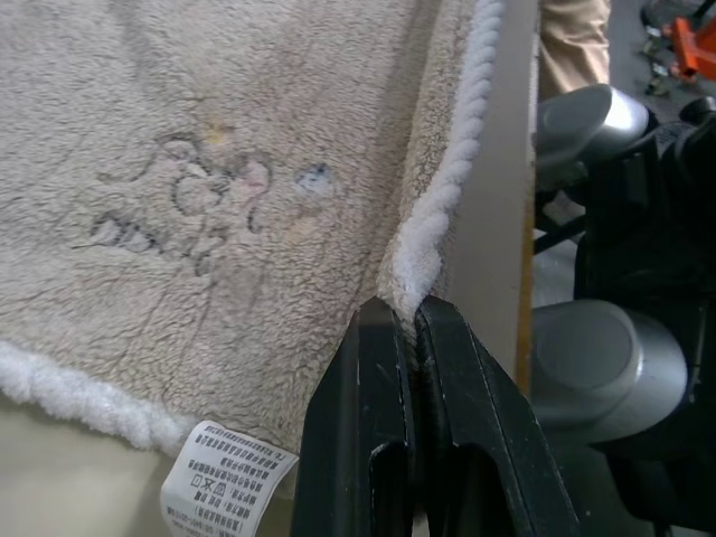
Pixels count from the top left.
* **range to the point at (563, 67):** 1.003 m
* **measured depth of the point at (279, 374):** 0.099 m
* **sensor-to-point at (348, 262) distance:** 0.115 m
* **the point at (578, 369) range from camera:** 0.281 m
